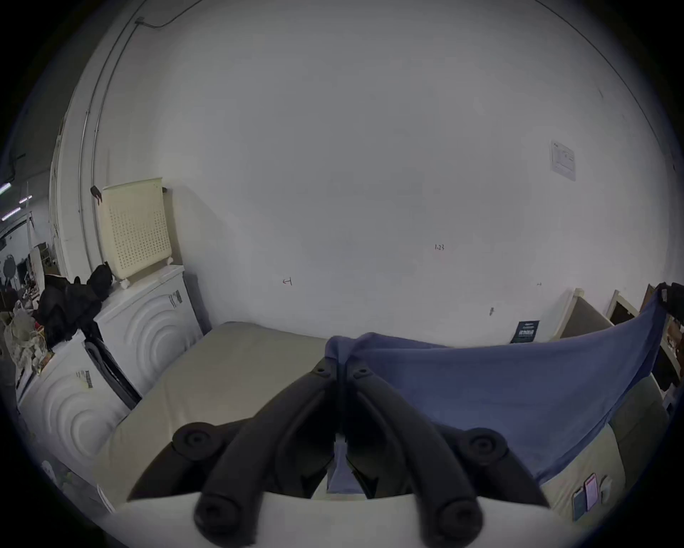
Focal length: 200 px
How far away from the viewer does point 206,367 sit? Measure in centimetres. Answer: 68.1
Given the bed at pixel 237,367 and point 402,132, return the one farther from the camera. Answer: bed at pixel 237,367
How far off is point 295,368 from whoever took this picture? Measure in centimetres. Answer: 75.6
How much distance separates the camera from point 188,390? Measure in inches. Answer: 21.7
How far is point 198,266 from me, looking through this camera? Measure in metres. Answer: 0.975
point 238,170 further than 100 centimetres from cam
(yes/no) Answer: no
